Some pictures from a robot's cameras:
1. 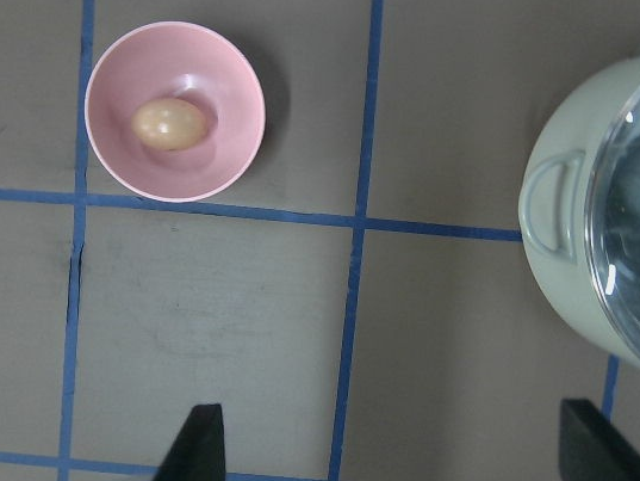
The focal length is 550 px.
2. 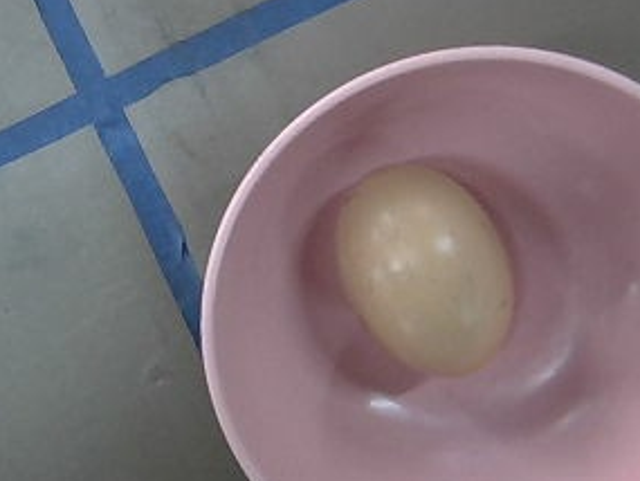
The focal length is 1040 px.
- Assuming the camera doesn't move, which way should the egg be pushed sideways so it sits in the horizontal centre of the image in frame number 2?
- left
